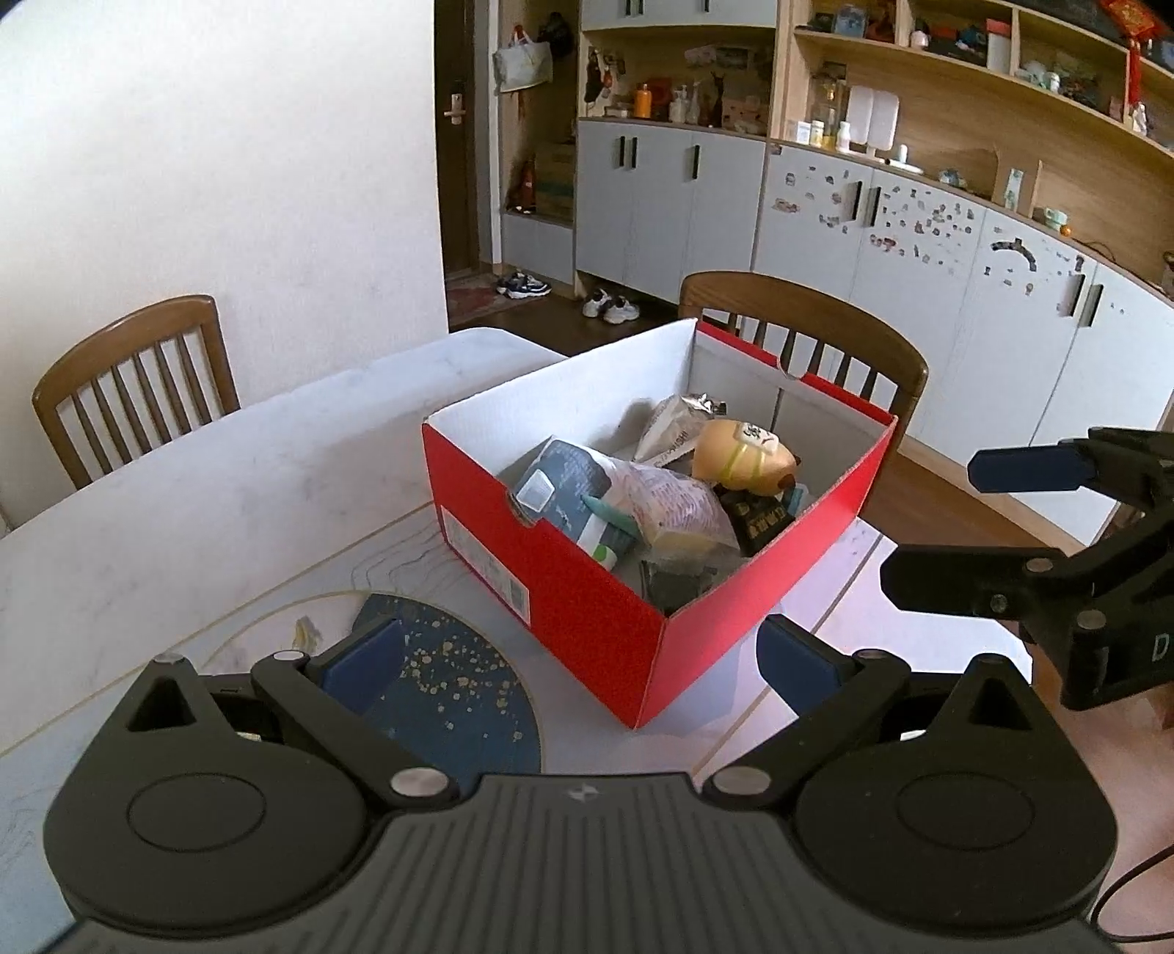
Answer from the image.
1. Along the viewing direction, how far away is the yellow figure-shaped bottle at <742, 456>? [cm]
~36.7 centimetres
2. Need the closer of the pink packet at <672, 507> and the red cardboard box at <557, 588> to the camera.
the red cardboard box
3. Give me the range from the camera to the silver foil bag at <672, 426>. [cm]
~43.4 centimetres
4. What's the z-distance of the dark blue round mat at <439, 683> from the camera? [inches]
~12.5 inches
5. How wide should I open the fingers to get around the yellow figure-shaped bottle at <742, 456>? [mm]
~48 millimetres
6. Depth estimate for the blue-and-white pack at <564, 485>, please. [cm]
~38.6 centimetres
